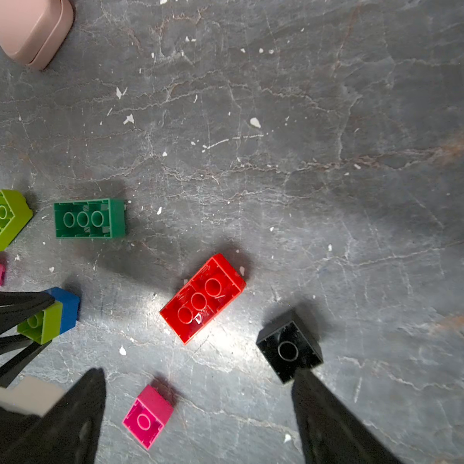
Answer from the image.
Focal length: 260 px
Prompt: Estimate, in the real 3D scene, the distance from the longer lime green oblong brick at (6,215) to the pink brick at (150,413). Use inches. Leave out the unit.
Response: 9

